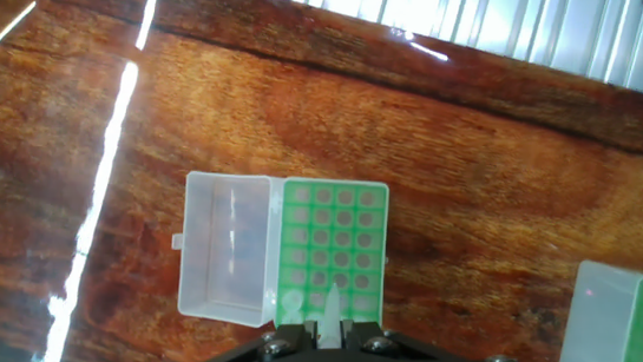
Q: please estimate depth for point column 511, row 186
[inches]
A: 21.7 in
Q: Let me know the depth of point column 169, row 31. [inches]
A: 22.8 in
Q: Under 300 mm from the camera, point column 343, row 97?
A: no
